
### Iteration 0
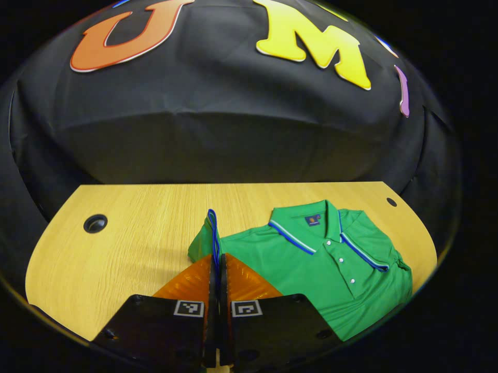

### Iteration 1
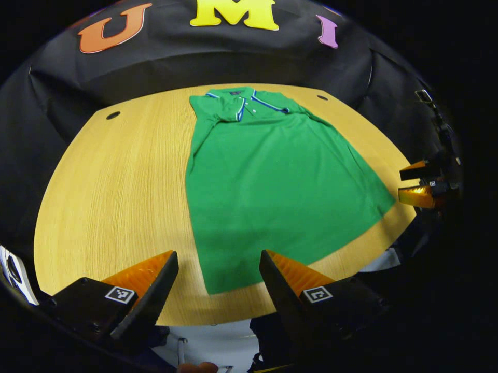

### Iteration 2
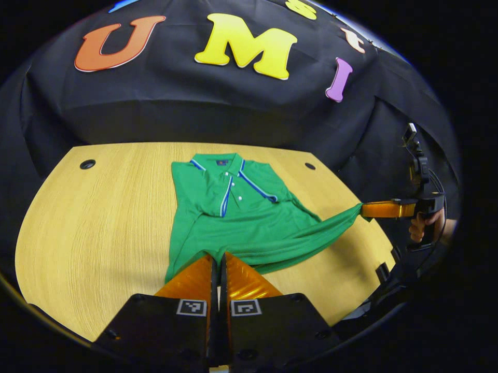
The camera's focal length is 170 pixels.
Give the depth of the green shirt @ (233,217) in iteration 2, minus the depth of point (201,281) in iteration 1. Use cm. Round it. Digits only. 17
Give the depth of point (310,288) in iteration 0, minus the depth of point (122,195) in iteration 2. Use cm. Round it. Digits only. -11
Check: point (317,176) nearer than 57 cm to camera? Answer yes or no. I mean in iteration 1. yes
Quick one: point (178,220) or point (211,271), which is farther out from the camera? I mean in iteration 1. point (178,220)
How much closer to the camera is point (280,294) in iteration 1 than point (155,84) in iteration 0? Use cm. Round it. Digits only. 12
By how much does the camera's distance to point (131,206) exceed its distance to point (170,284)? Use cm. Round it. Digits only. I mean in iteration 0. 17
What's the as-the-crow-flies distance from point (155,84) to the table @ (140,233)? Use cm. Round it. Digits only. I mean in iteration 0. 29
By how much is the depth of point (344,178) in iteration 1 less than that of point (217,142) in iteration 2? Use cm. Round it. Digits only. 32
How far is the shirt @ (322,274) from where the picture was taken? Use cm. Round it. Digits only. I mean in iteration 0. 20
